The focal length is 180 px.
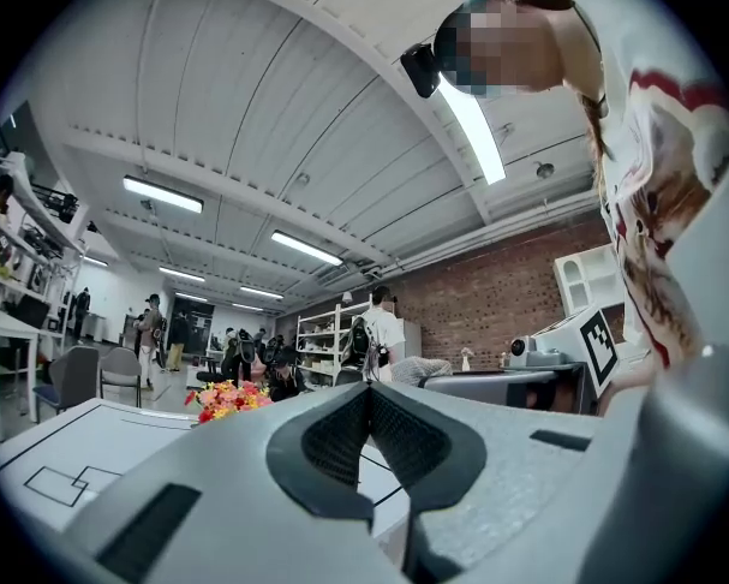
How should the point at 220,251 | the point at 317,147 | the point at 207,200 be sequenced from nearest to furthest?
the point at 317,147
the point at 207,200
the point at 220,251

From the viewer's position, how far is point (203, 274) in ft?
14.083

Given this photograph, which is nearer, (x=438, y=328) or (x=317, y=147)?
(x=317, y=147)

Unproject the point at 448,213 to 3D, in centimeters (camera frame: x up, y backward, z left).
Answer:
(116.3, -241.0, -123.4)

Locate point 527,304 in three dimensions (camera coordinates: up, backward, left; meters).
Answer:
(-0.165, -1.914, -2.157)

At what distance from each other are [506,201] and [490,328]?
1.817 metres

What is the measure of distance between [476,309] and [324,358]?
3488 millimetres

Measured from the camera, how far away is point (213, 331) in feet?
15.216

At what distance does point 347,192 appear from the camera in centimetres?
217.1

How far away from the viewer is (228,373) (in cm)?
258.9

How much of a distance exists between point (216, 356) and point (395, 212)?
19.362ft

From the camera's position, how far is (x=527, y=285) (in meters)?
1.956

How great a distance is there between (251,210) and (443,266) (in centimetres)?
323.8

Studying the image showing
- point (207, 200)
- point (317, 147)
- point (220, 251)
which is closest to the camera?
point (317, 147)

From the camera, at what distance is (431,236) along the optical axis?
2.963 meters

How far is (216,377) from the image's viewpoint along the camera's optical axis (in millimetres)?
2388

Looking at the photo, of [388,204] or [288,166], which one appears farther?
[388,204]

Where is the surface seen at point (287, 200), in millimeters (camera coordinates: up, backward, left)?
(1268, -2241, 1059)

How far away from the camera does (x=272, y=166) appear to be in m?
1.711

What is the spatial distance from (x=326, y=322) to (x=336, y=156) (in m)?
3.879

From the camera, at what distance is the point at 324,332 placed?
13.420 feet

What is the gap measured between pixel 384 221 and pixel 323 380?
12.579ft

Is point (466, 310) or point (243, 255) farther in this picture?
point (243, 255)
